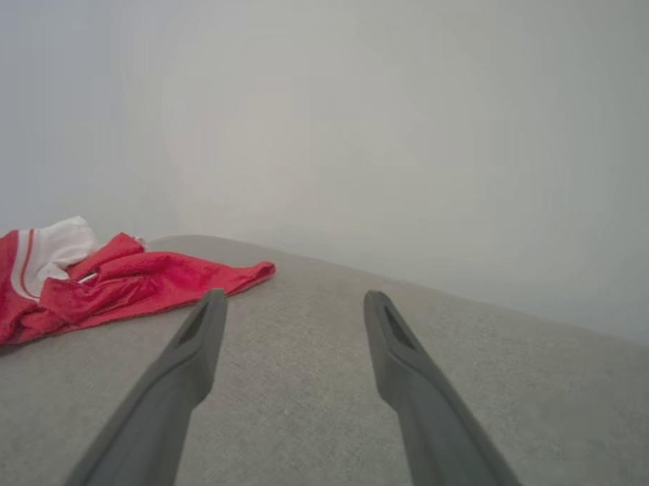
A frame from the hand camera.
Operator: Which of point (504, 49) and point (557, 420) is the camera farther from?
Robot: point (504, 49)
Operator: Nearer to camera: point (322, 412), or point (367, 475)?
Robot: point (367, 475)
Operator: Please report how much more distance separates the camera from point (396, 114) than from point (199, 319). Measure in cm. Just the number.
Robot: 31.5
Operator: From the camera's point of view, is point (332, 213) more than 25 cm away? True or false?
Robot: true
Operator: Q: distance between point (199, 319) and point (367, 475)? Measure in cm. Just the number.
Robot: 14.5
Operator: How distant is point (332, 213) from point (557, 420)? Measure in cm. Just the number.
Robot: 36.5
